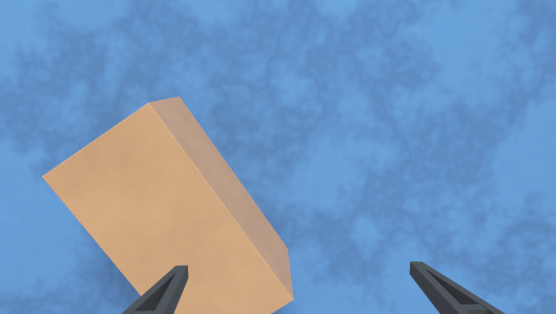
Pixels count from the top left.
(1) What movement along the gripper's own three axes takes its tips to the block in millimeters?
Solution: The move that takes the tool tip to the block, in its own frame, is 48 mm to the left, 7 mm up and 39 mm forward.
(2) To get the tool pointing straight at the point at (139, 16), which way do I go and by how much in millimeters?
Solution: Aiming the tool tip at the point at (139, 16) without moving forward requires 74 mm to the left and 95 mm up.
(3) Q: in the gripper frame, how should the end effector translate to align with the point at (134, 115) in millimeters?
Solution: To face the point at (134, 115) head-on, the hand should translate 62 mm to the left and 48 mm up.
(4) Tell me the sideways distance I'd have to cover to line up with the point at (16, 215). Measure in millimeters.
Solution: In the left-right direction, the point at (16, 215) is displaced from the claw by 150 mm to the left.
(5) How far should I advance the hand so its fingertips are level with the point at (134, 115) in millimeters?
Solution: Only counting the approach direction, the point at (134, 115) is forward of the fingertip plane by 37 mm.
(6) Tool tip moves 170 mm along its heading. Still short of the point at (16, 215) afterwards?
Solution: No.
